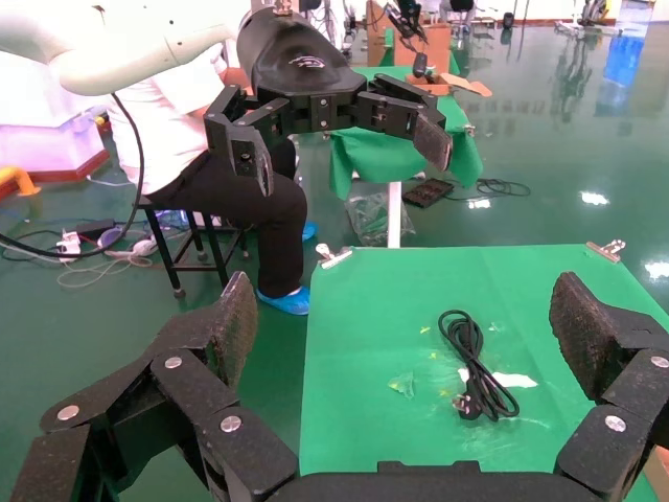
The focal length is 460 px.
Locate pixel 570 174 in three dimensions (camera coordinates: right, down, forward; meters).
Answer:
(1.469, -0.479, 2.725)

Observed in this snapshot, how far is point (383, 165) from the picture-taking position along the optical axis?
176.2 centimetres

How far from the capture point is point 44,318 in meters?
1.859

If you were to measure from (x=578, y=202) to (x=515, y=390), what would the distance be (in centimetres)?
219.2

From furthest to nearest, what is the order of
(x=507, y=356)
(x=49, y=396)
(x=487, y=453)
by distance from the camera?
1. (x=49, y=396)
2. (x=507, y=356)
3. (x=487, y=453)

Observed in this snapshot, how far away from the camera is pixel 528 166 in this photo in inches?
111.72

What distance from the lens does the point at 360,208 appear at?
8.120 ft

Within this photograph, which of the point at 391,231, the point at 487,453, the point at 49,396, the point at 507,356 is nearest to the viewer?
the point at 487,453

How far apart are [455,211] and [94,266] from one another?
1.789 m

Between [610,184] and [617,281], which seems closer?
[617,281]

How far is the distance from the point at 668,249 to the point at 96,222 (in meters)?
2.781

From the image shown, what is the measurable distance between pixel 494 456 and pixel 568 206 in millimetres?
2244

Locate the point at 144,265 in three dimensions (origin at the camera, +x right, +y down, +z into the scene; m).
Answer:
(-0.849, 0.064, 2.124)

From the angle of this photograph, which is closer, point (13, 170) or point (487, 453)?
point (487, 453)

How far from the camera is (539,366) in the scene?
64.0 centimetres

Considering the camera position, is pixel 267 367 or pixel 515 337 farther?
pixel 267 367

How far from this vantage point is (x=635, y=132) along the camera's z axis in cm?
319.5

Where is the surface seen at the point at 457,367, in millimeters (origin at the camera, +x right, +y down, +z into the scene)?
(180, 170, 651)

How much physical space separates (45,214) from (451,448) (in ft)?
8.516

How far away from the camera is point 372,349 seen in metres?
0.695

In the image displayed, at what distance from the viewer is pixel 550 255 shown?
87.9cm

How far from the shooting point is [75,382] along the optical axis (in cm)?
158.2

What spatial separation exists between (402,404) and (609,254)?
1.849 feet
